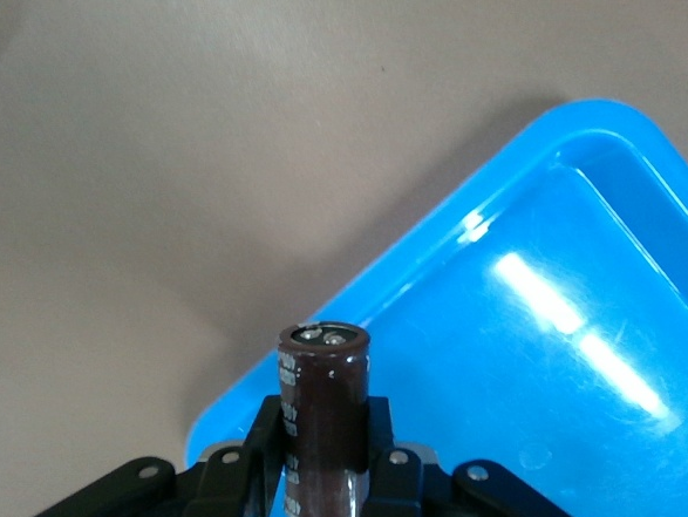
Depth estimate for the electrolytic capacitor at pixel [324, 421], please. That's 0.139 m.
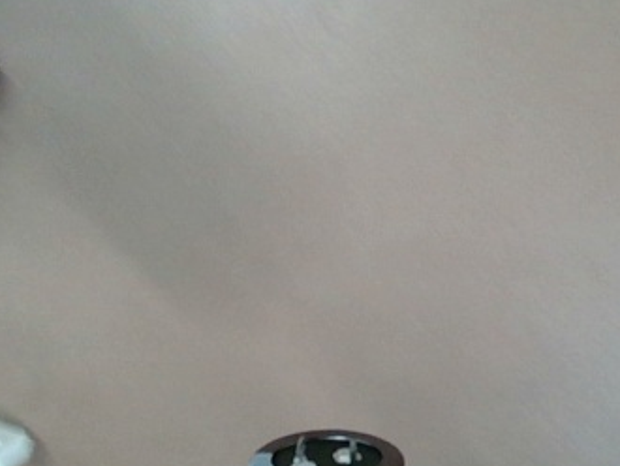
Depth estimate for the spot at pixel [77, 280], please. That's 0.283 m.
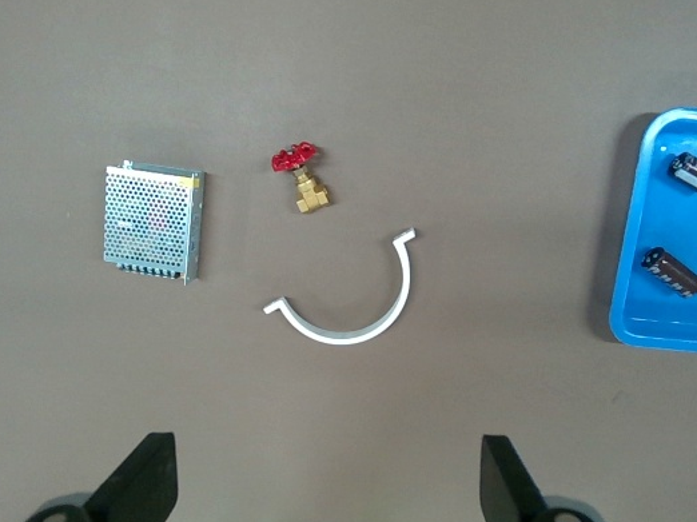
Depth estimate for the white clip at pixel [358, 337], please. That's 0.617 m.
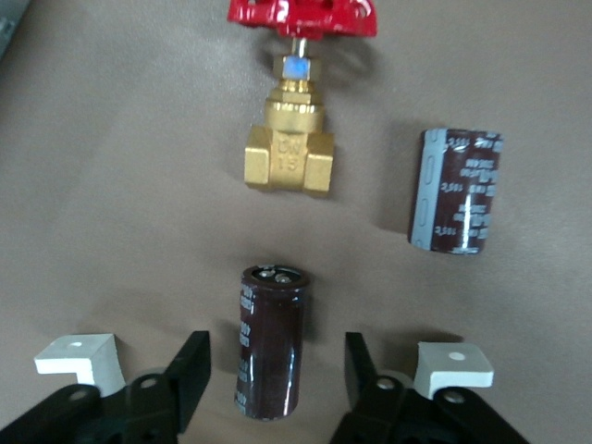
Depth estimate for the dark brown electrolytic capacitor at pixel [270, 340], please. That's 0.142 m.
